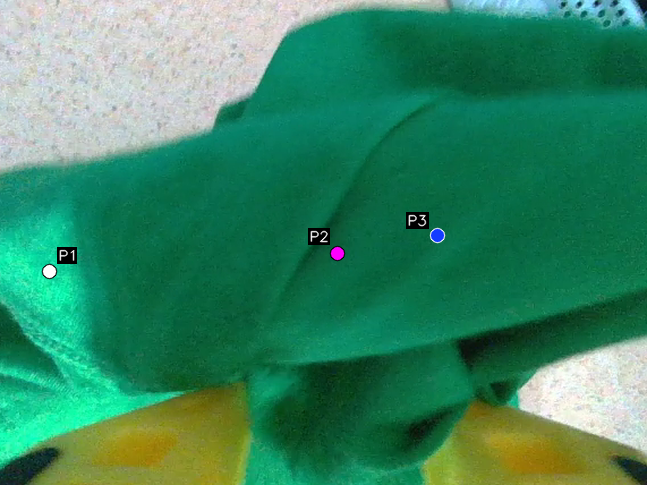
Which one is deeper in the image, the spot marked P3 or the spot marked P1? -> the spot marked P1
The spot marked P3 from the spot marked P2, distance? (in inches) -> 0.6 inches
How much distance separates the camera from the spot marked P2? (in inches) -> 2.6 inches
